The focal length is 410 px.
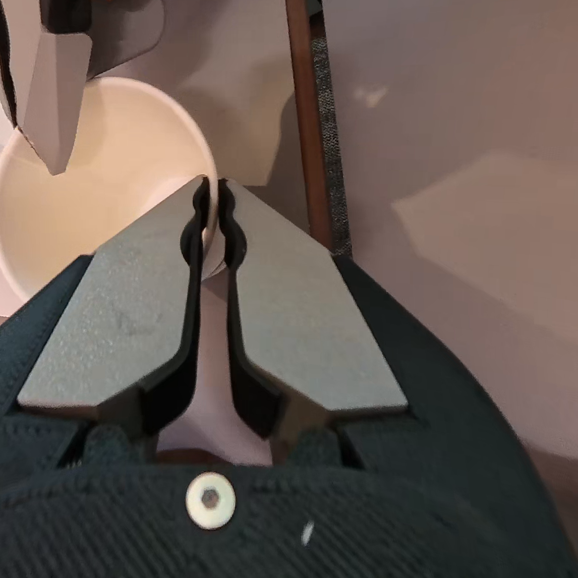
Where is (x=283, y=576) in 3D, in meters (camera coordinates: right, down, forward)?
(-0.002, 0.030, 0.051)

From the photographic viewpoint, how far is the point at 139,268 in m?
0.087

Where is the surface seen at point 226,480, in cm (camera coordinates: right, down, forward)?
(-0.9, 2.4, 5.6)

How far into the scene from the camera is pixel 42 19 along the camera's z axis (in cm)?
9.0

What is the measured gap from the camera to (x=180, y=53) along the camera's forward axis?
244mm

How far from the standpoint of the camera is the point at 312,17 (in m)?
0.206

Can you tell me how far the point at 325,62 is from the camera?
0.206 metres

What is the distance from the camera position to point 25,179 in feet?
0.452

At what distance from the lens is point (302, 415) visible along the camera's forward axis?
0.235 ft

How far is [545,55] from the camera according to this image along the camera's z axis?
0.164 meters

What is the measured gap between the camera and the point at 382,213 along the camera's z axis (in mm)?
198
